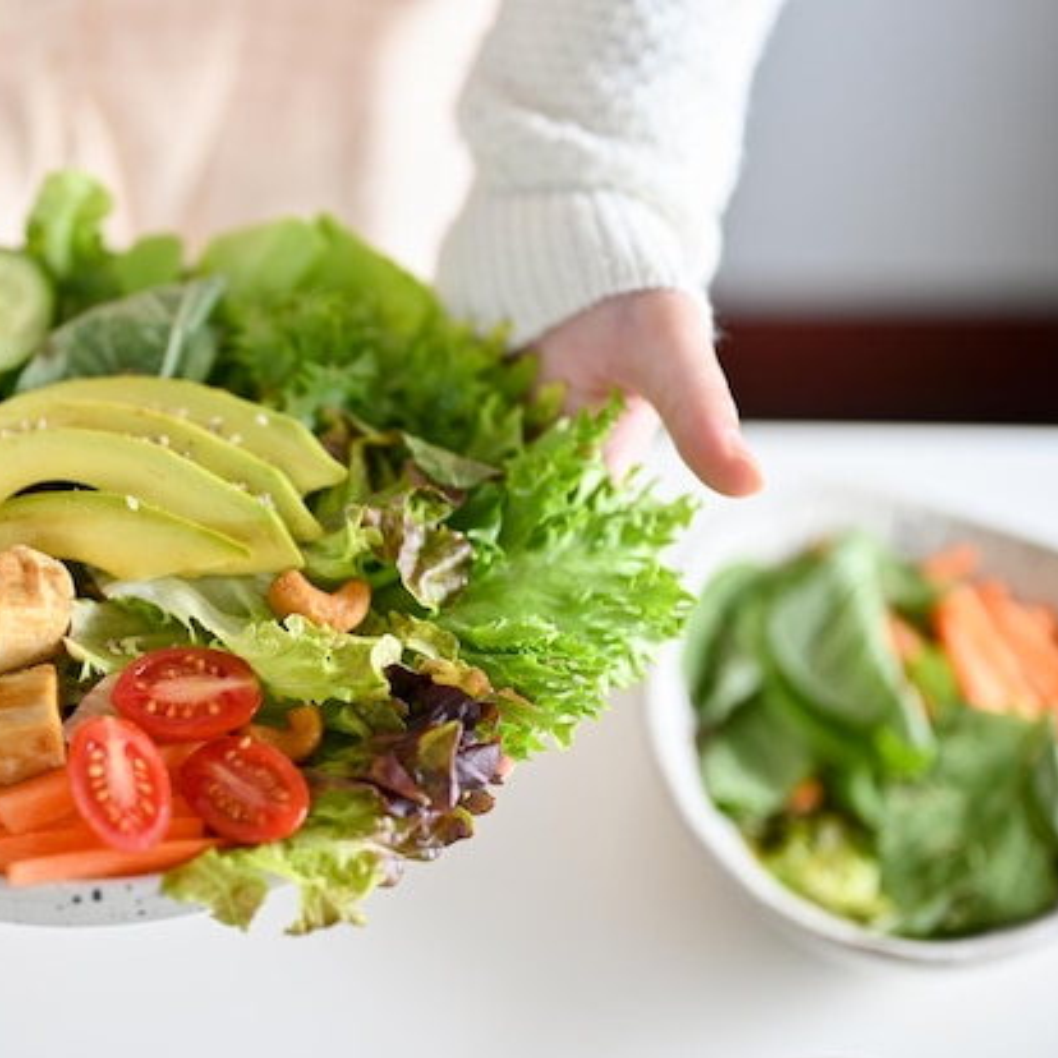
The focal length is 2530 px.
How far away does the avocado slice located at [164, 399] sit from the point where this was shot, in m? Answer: The camera is 0.675 metres from the avocado slice located at [164, 399].
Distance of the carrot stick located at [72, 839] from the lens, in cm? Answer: 58.8 centimetres from the camera.
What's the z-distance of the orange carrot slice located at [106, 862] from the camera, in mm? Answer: About 580 millimetres.
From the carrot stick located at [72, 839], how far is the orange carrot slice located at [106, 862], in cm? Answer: Looks like 1.2 centimetres.
